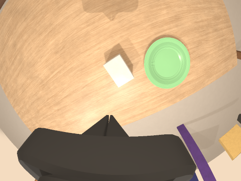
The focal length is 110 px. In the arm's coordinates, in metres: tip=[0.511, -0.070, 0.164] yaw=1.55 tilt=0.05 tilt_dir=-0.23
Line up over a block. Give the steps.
Block: pixel (118, 70)
Spot straight below the gripper: (115, 74)
Error right in the image ≈ 0.007 m
Error up in the image ≈ 0.013 m
Image right, in the arm's axes = (cos(yaw), sin(yaw)) = (cos(1.55), sin(1.55)) = (0.021, 1.000)
Image up, in the arm's axes = (-sin(yaw), cos(yaw)) = (-1.000, 0.021)
Move = error right * image right + error up * image up = 0.007 * (0.021, 1.000) + 0.013 * (-1.000, 0.021) = (-0.013, 0.007) m
Goal = tip + move = (0.511, -0.070) + (-0.013, 0.007) = (0.498, -0.063) m
Distance to move = sqrt((-0.013)^2 + 0.007^2) = 0.015 m
Lined up before the move (within 0.02 m)? 0.015 < 0.02, so yes
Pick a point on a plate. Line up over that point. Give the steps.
Plate: pixel (167, 62)
Spot straight below the gripper: (115, 74)
Error right in the image ≈ 0.168 m
Error up in the image ≈ 0.036 m
Image right, in the arm's axes = (cos(yaw), sin(yaw)) = (cos(1.55), sin(1.55)) = (0.021, 1.000)
Image up, in the arm's axes = (-sin(yaw), cos(yaw)) = (-1.000, 0.021)
Move = error right * image right + error up * image up = 0.168 * (0.021, 1.000) + 0.036 * (-1.000, 0.021) = (-0.032, 0.169) m
Goal = tip + move = (0.511, -0.070) + (-0.032, 0.169) = (0.479, 0.099) m
Distance to move = sqrt((-0.032)^2 + 0.169^2) = 0.172 m
Lined up before the move (within 0.02 m)? 0.172 >= 0.02, so no
